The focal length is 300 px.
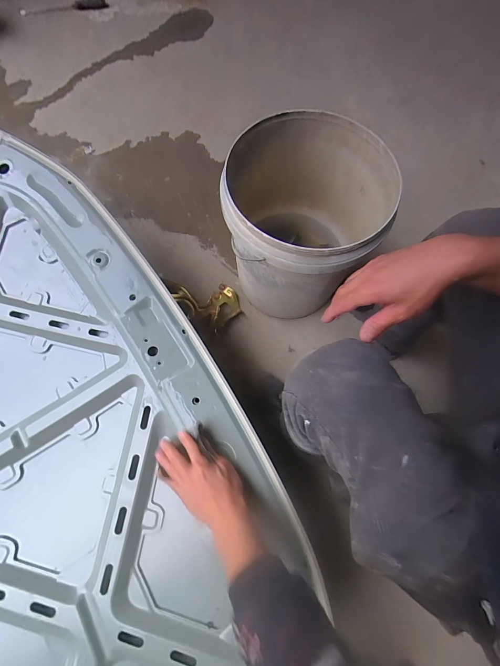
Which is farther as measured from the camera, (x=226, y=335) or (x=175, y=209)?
(x=175, y=209)

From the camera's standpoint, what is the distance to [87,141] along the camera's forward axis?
1000 mm

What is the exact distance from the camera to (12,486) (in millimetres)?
510

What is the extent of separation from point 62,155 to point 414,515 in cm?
133.5

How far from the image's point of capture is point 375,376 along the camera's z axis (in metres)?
0.314

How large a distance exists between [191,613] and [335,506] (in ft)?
1.102

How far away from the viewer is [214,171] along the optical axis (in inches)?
37.51

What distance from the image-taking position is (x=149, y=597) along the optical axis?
1.510ft

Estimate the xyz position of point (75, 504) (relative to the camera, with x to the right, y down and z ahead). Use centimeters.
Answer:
(-29.3, 28.9, 51.0)

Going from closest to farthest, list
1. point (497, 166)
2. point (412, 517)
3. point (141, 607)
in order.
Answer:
1. point (412, 517)
2. point (141, 607)
3. point (497, 166)

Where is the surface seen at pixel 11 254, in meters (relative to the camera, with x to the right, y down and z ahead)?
(-0.497, -0.163, 0.631)

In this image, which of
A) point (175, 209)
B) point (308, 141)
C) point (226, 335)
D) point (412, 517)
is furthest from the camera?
point (175, 209)

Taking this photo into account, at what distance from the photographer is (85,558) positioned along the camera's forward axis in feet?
1.568

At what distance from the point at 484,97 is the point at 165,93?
3.680 feet

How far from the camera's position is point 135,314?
0.559 meters

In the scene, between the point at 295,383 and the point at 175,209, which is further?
the point at 175,209

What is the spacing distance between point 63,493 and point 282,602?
0.404m

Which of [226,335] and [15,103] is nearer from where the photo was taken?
[226,335]

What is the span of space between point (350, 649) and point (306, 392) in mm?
223

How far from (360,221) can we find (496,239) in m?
0.375

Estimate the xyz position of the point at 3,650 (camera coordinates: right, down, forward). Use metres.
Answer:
(-0.355, 0.457, 0.436)

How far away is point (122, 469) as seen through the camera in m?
0.512

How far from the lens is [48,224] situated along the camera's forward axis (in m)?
0.620
